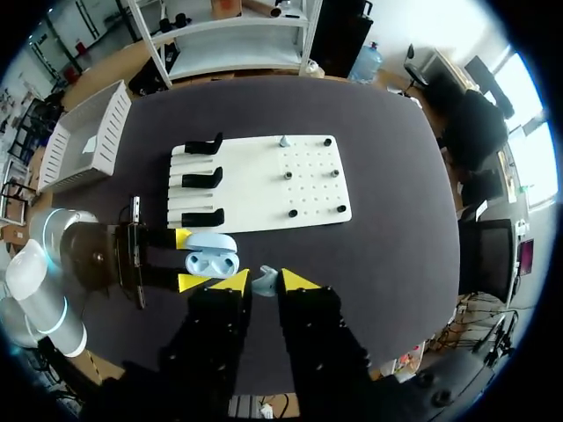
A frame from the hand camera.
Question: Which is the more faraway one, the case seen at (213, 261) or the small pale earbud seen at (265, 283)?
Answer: Looks like the case.

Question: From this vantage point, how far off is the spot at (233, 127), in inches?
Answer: Estimated at 12.5 in.

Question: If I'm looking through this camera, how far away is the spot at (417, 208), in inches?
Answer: Maybe 12.0 in.

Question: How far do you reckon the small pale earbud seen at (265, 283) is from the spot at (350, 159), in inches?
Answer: Best guess: 11.5 in.

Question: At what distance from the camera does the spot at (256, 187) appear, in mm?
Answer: It's roughly 286 mm from the lens.

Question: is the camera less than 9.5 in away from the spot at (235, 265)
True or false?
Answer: true

